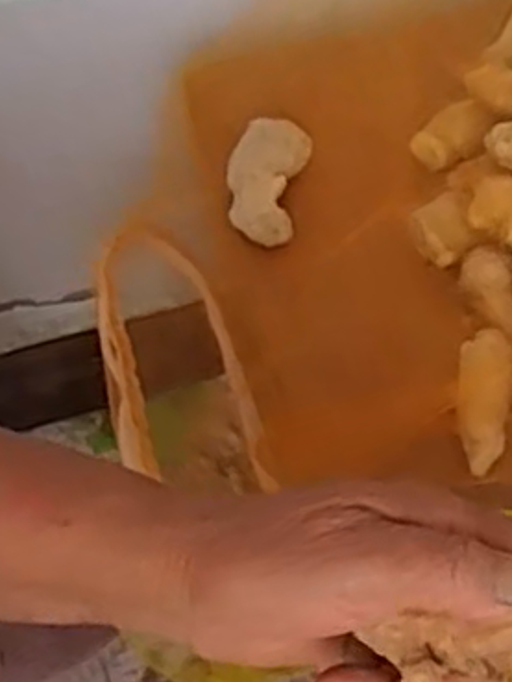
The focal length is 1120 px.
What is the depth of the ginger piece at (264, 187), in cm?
54.9
